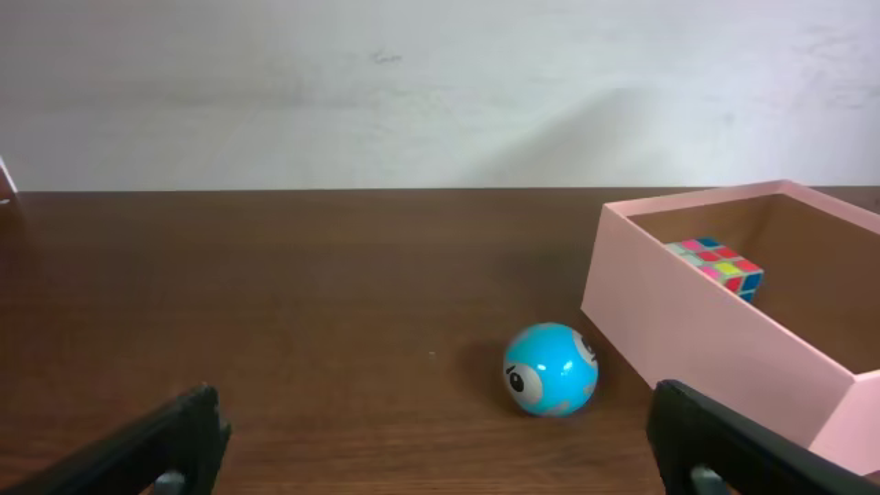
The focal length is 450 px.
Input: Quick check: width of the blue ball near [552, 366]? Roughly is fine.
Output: The physical width of the blue ball near [552, 366] comes out to 54mm.
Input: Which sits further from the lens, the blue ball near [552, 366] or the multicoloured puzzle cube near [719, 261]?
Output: Measured from the camera, the farther of the multicoloured puzzle cube near [719, 261] and the blue ball near [552, 366] is the multicoloured puzzle cube.
